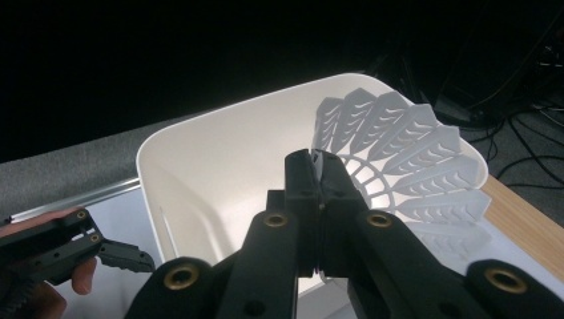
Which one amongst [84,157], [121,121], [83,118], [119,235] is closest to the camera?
[119,235]

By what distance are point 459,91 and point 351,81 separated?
1.344 metres

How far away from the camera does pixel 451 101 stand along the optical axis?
156.2cm

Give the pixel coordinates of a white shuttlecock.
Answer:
(405, 160)

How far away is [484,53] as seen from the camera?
48.14 inches

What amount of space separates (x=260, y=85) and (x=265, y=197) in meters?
1.097

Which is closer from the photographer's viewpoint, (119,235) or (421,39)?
(119,235)

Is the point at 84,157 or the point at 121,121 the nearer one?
the point at 121,121

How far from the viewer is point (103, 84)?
3.604 ft

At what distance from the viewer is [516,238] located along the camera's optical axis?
14.64 inches

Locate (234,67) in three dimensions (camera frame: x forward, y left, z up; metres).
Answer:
(1.271, 0.205, 0.405)

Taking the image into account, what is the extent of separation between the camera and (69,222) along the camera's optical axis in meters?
0.205

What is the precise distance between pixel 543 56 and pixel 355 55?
87.8 centimetres

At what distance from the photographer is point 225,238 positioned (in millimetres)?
345

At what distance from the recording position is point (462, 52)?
120.4cm

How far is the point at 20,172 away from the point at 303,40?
140.7 centimetres

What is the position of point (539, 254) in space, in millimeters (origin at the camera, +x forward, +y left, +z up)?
(357, -320, -119)

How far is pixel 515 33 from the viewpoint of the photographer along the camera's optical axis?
109.8 centimetres
